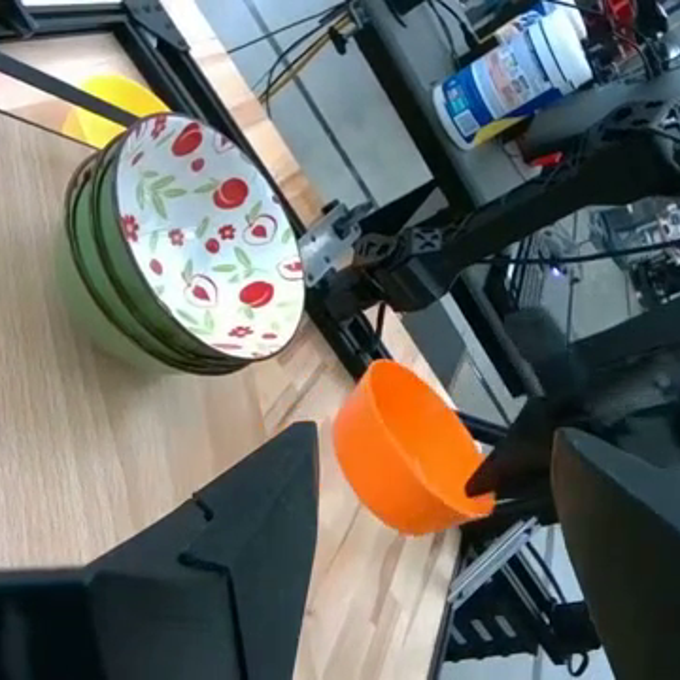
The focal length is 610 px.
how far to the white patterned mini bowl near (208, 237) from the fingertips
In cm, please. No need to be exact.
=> Approximately 25 centimeters
